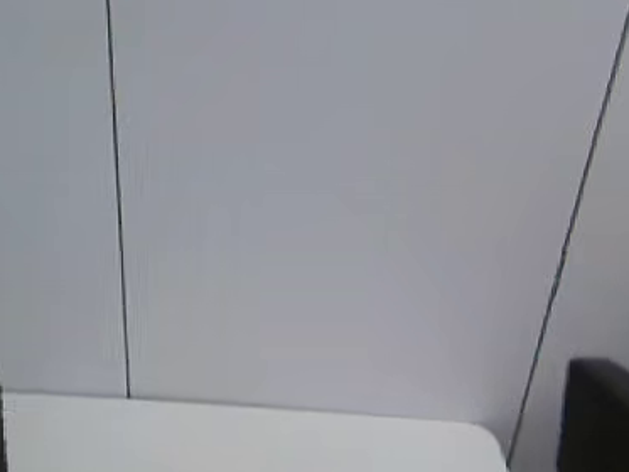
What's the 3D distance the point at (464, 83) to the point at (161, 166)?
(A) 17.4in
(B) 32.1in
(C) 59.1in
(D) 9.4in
(D) 9.4in
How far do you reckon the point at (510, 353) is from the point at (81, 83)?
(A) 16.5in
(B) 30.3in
(A) 16.5in
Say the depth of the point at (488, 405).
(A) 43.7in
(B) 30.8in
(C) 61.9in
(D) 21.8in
(B) 30.8in
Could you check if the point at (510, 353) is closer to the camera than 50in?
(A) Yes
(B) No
(A) Yes
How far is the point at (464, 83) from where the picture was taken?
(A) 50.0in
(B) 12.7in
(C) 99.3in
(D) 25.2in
(D) 25.2in
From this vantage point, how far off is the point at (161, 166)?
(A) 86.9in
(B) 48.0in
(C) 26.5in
(C) 26.5in
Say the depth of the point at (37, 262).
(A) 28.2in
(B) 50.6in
(A) 28.2in
